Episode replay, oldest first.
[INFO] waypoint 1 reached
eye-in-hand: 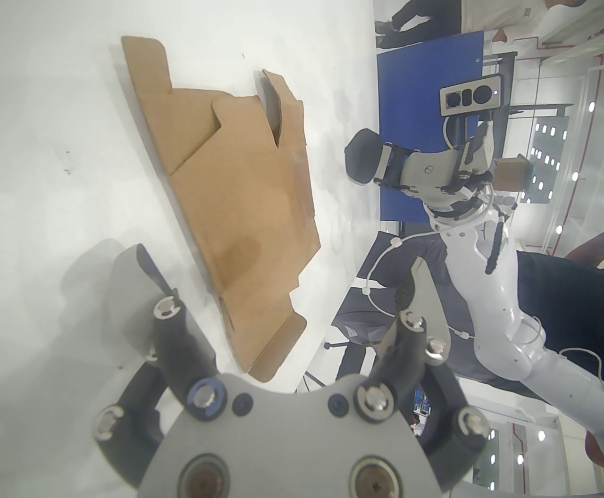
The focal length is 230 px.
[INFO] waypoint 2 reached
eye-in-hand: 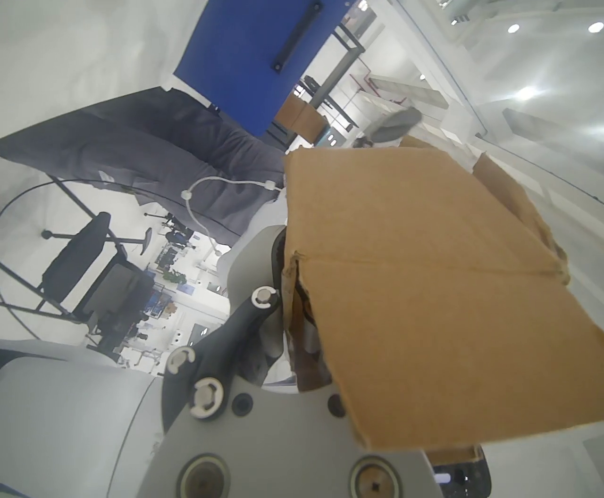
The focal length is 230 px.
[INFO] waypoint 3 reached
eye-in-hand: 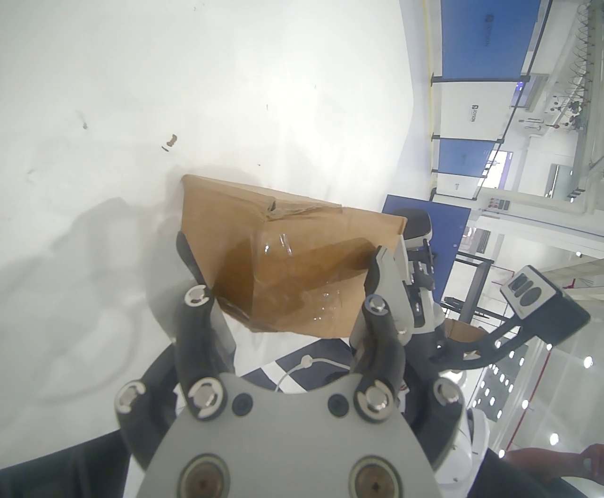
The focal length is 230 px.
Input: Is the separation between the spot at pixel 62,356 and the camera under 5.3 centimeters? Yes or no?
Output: no
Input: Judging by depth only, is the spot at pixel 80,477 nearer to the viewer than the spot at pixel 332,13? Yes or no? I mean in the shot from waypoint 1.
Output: yes
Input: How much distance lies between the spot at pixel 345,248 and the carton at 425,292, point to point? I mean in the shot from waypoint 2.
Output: about 2.8 centimeters
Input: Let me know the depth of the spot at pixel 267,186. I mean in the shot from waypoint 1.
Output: about 17.9 centimeters
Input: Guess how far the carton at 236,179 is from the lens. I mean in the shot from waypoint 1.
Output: about 15.2 centimeters
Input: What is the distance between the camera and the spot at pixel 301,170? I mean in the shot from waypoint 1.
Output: about 21.9 centimeters
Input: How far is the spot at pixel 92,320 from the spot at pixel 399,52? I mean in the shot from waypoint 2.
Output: about 755.6 centimeters
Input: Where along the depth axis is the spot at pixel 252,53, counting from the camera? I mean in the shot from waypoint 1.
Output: about 16.0 centimeters
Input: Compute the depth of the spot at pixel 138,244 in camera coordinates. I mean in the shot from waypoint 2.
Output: about 142.0 centimeters
